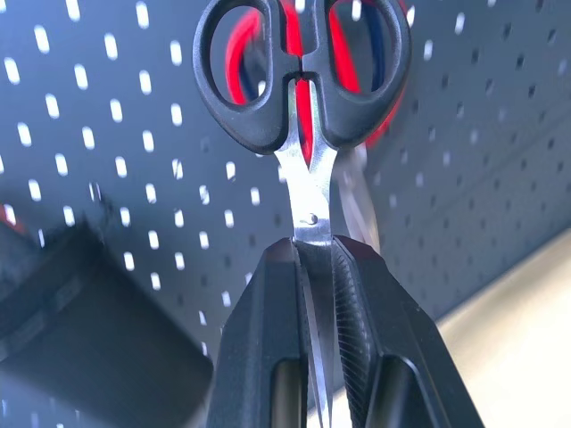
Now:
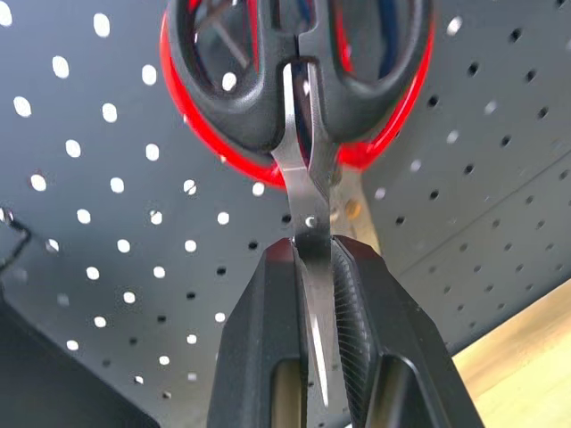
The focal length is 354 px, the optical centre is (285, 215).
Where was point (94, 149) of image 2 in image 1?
[162, 143]
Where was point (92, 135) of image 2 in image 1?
[162, 133]
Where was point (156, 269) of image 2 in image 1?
[202, 236]
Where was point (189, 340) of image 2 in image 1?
[224, 300]
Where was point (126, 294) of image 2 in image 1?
[177, 260]
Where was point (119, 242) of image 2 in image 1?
[176, 216]
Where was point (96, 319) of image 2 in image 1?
[154, 279]
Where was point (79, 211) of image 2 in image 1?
[148, 191]
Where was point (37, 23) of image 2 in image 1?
[130, 56]
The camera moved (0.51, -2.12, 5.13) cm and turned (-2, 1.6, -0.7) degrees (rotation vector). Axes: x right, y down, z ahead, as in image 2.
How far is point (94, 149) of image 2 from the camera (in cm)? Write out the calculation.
In image 1: (162, 143)
Lens distortion: small
Without the rotation = (162, 143) rotated by (2, -1.6, 0.7) degrees = (151, 128)
Disparity in x = 151 − 94 = 57 px
Pixels from centre = 151 − 285 = -134 px
Depth = (focal length × move right − pixels from centre × move ahead) ÷ disparity = (354 × 0.51 − (-134) × 5.13) ÷ 57 = (180.54 − (-687.42)) ÷ 57 = 867.96 ÷ 57 = 15.2 cm
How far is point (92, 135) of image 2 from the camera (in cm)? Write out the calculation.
In image 1: (162, 133)
Lens distortion: small
Without the rotation = (162, 133) rotated by (2, -1.6, 0.7) degrees = (151, 117)
Disparity in x = 151 − 92 = 59 px
Pixels from centre = 151 − 285 = -134 px
Depth = (focal length × move right − pixels from centre × move ahead) ÷ disparity = (354 × 0.51 − (-134) × 5.13) ÷ 59 = (180.54 − (-687.42)) ÷ 59 = 867.96 ÷ 59 = 14.7 cm
